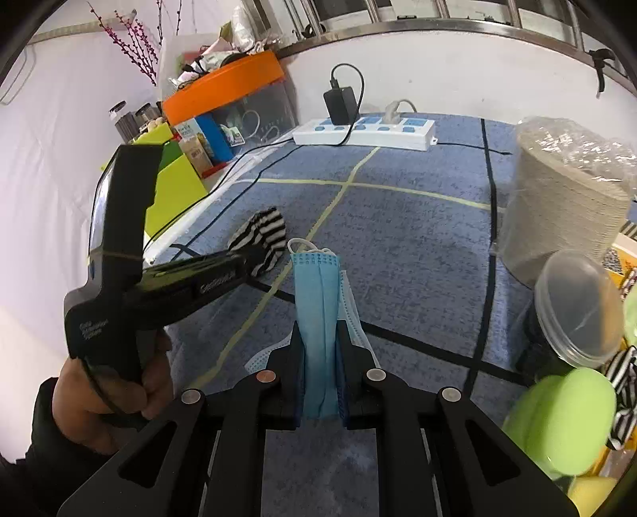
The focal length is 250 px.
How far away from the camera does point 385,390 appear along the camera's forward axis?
7.0cm

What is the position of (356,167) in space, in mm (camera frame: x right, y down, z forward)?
(53, -133, 304)

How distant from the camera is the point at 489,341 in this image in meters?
0.12

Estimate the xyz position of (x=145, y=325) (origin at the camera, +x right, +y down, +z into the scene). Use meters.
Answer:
(-0.083, 0.029, 0.095)

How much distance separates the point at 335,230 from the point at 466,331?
15.0 centimetres

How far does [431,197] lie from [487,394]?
190 millimetres

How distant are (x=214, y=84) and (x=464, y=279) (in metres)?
0.49

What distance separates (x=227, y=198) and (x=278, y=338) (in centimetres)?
26.3

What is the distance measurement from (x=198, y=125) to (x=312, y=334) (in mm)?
537

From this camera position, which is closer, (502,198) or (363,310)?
(363,310)

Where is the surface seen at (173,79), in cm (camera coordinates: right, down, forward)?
(-31.4, -41.1, 34.7)

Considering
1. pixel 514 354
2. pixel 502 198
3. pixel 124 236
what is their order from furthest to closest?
1. pixel 502 198
2. pixel 514 354
3. pixel 124 236

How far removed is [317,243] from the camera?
230mm

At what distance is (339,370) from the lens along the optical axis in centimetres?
9.2

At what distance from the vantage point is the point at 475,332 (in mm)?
132

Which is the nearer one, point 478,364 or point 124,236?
point 124,236

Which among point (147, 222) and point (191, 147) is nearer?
point (147, 222)

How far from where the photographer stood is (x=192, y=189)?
0.40m

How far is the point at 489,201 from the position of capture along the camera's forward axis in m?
0.20

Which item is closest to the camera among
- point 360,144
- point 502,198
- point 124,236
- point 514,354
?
point 124,236

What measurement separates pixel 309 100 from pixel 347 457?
65.7 centimetres

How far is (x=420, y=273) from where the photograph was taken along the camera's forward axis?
0.574 feet

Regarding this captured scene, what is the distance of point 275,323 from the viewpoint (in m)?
0.19
